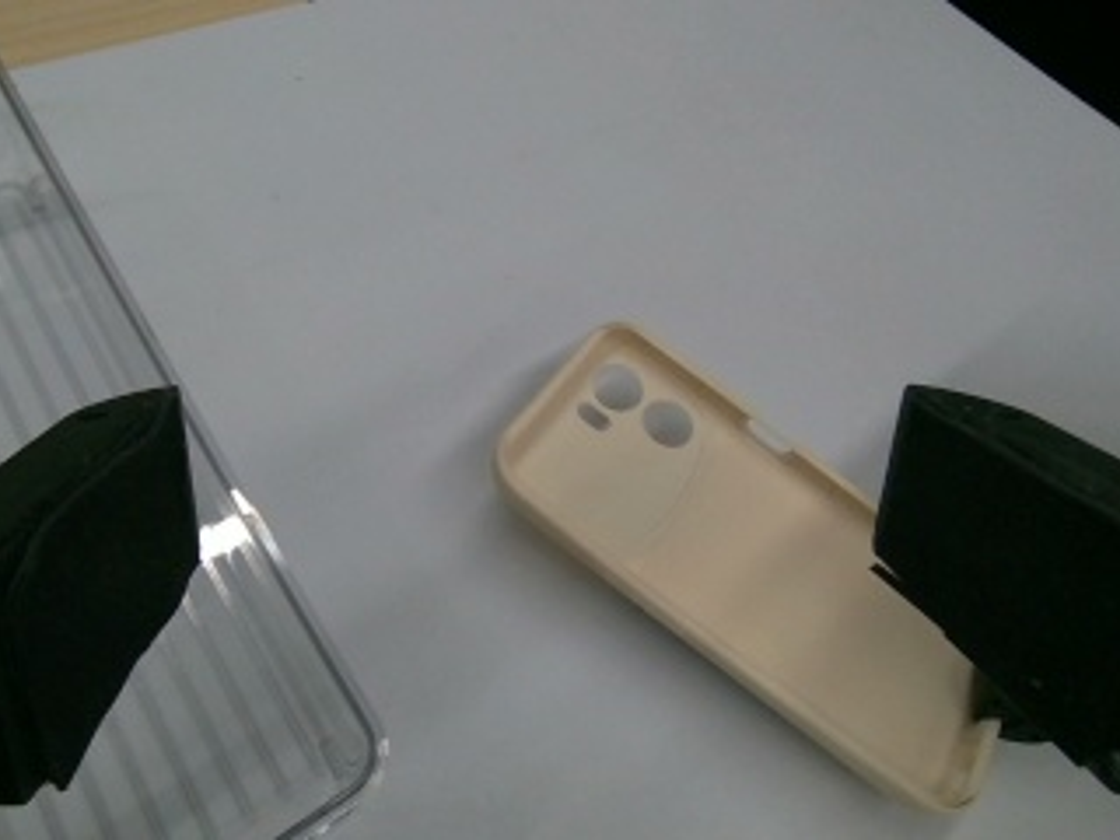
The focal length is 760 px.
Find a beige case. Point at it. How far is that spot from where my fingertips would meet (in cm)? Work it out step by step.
Where the fingertips would meet: pixel (556, 433), depth ≈ 11.2 cm
Beige case: pixel (708, 516), depth ≈ 26.9 cm
Ahead = object depth − fingertip depth = 26.9 − 11.2 = 15.7 cm
Right of the fingertips ≈ 6.8 cm
Down from the fingertips ≈ 3.2 cm
Distance = √(ahead² + right² + down²) = √(15.7² + 6.8² + 3.2²) = 17.4 cm
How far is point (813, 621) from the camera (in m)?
0.256
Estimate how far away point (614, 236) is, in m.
0.330
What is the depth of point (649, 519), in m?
0.263
